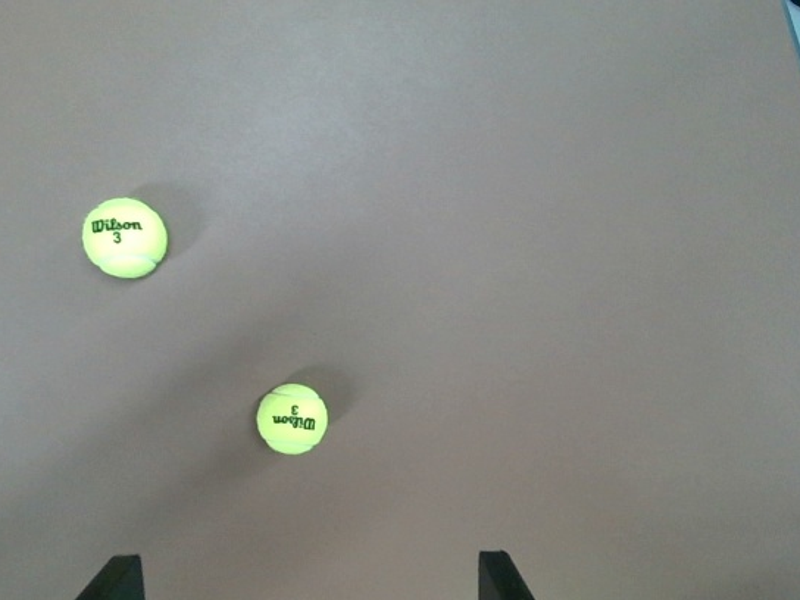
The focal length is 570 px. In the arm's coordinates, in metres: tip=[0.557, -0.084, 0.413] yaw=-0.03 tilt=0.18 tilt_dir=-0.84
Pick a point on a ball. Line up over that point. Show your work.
Ball: pixel (125, 236)
Where the gripper would land: (281, 314)
Offset right in the picture ≈ -0.128 m
Offset up in the picture ≈ 0.082 m
Picture right, in the arm's axes = (cos(yaw), sin(yaw)) = (cos(-0.03), sin(-0.03)) = (1.000, -0.030)
Picture up, in the arm's axes = (-sin(yaw), cos(yaw)) = (0.030, 1.000)
Move = offset right × picture right + offset up × picture up = -0.128 × (1.000, -0.030) + 0.082 × (0.030, 1.000) = (-0.126, 0.086) m
New position = tip + move = (0.557, -0.084) + (-0.126, 0.086) = (0.431, 0.002) m
Length of the move = √((-0.126)² + 0.086²) = 0.153 m
Already lined up (within 0.02 m)? 0.153 ≥ 0.02, so no
